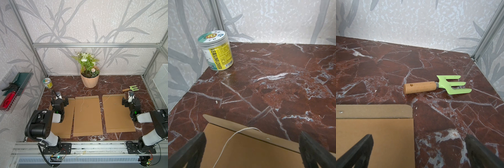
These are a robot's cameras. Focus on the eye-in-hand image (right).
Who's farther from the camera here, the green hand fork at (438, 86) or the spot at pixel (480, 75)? the spot at pixel (480, 75)
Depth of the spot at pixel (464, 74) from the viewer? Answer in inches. approx. 12.9 in
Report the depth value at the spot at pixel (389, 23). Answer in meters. approx. 0.377 m
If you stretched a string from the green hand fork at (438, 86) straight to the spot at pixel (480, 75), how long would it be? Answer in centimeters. approx. 19.5 cm
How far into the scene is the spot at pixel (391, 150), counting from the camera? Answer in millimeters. approx. 147 mm
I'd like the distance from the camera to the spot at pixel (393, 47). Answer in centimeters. approx. 36.7 cm
